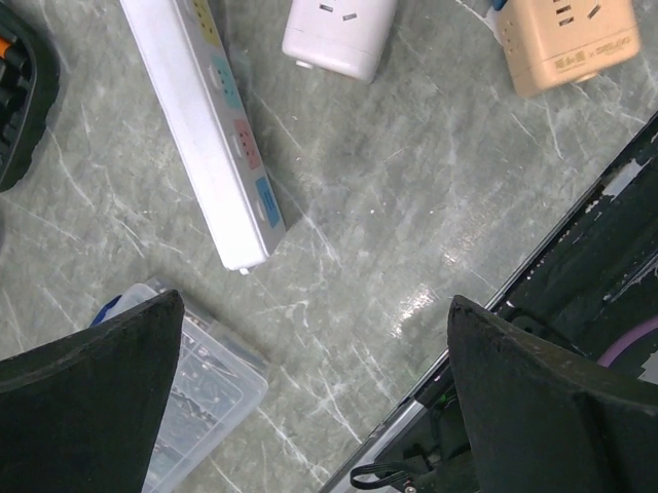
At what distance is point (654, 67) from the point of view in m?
0.291

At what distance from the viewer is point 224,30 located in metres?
0.315

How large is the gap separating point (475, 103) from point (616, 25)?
0.302 feet

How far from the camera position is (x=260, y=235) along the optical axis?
0.274 meters

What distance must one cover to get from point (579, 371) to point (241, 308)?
0.319m

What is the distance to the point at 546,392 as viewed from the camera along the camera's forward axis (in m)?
0.079

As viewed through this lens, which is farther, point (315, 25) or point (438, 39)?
point (438, 39)

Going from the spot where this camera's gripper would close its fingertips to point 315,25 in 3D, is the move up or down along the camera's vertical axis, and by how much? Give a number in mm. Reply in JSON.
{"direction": "up", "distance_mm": 145}

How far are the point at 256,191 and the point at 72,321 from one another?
0.773ft

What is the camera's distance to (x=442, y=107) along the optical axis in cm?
31.3

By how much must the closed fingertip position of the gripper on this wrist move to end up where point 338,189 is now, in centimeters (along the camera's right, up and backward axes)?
(1.2, 6.2, -18.9)

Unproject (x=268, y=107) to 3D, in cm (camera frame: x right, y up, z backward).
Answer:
(-4.4, 10.2, -32.6)

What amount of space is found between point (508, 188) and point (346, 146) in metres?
0.123

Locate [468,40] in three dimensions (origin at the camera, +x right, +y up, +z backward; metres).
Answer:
(0.094, 0.140, -0.299)

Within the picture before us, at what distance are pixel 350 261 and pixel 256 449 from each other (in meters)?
0.209

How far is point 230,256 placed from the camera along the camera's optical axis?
0.909 ft

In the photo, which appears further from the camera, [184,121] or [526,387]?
[184,121]

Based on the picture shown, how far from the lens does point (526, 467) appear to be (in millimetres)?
86

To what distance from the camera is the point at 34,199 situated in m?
0.368

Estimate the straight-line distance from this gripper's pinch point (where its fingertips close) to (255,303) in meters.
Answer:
0.233

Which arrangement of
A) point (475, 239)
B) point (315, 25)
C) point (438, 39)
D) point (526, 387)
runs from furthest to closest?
point (475, 239), point (438, 39), point (315, 25), point (526, 387)

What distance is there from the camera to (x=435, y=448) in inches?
14.88

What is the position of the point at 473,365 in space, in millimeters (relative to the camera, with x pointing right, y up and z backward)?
(39, -32, -119)

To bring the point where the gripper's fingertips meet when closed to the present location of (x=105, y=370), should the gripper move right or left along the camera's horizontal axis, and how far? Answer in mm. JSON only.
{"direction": "left", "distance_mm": 44}

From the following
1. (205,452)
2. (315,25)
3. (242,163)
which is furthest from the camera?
(205,452)

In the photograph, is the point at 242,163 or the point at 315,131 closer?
the point at 242,163

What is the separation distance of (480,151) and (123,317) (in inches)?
10.82
